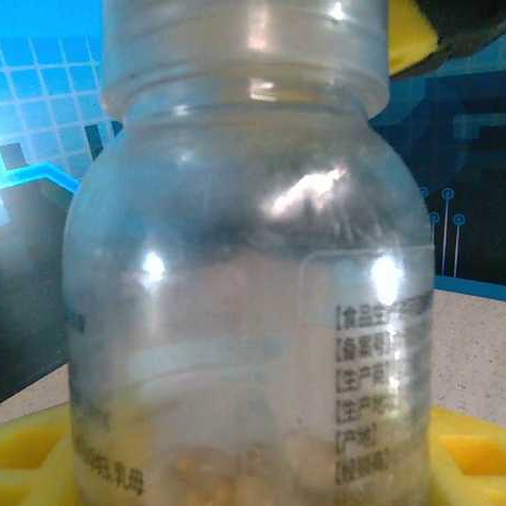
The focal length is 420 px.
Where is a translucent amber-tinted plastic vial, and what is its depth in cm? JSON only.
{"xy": [247, 272], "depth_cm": 4.7}
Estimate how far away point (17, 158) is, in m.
0.49
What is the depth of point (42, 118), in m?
0.51
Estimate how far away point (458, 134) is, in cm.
58.9
